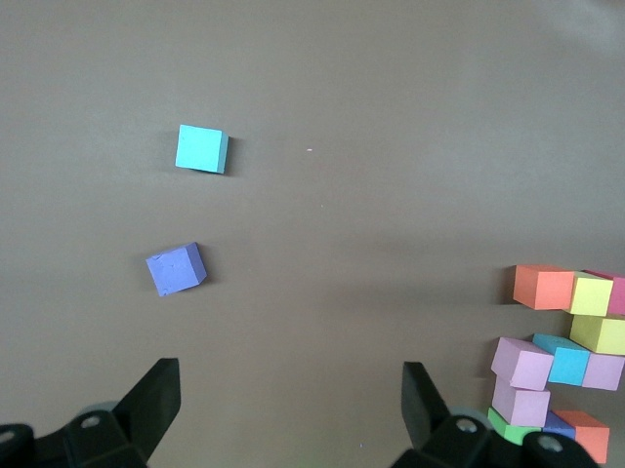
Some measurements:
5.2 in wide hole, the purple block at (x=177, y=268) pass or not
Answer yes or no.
yes

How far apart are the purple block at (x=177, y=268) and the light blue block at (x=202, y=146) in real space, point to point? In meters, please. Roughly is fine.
0.18 m

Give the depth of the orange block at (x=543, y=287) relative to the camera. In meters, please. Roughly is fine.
0.59 m

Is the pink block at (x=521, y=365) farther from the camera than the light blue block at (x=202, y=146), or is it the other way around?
the pink block

